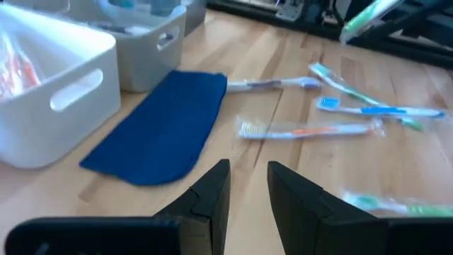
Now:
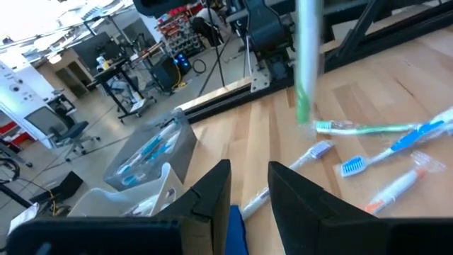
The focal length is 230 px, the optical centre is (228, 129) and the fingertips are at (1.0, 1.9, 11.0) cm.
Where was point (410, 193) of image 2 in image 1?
[355, 136]
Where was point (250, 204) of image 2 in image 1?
[236, 83]
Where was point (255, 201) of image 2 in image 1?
[240, 84]
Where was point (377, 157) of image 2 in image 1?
[348, 109]
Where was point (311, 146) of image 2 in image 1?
[304, 77]
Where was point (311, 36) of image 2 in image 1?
out of view
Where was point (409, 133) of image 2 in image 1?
[379, 107]
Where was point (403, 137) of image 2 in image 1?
[373, 107]
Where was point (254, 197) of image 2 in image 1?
[241, 80]
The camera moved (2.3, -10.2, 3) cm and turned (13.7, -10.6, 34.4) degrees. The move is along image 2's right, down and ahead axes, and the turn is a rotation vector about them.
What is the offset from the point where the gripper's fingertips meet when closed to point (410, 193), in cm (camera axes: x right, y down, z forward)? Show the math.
Match in image 1: (355, 136)
Lens distortion: small
Without the rotation = (355, 136) rotated by (-13.7, 10.6, -34.4) degrees = (410, 96)
Disparity in y = 96 − 193 = -97 px
Pixels from centre = 96 − 129 = -33 px
Depth = (focal length × move down − pixels from centre × move ahead) / disparity = (230 × (-10.2) − (-33) × 3) / (-97) = (-2346 − (-99)) / (-97) = -2247 / (-97) = 23.2 cm
Right of the camera ≈ 18.6 cm
Down from the camera ≈ 6.5 cm
Offset = (right, down, depth) − fingertips = (18.6, 6.5, 23.2) − (1.0, 1.9, 11.0) = (17.6, 4.6, 12.2) cm
Is that point where the fingertips would close? no
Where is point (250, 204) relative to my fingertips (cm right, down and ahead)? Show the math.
Match in image 1: (236, 83)
Lens distortion: small
Without the rotation = (236, 83) rotated by (-13.7, 10.6, -34.4) degrees = (265, 126)
Disparity in y = 126 − 204 = -78 px
Pixels from centre = 126 − 129 = -3 px
Depth = (focal length × move down − pixels from centre × move ahead) / disparity = (230 × (-10.2) − (-3) × 3) / (-78) = (-2346 − (-9)) / (-78) = -2337 / (-78) = 30.0 cm
Right of the camera = (x − centre x) × depth / focal length = (250 − 228) × 30.0 / 230 = 2.9 cm
Down from the camera = (y − centre y) × depth / focal length = (204 − 129) × 30.0 / 230 = 9.8 cm
Offset = (right, down, depth) − fingertips = (2.9, 9.8, 30.0) − (1.0, 1.9, 11.0) = (1.9, 7.9, 19.0) cm
Is that point where the fingertips would close? no
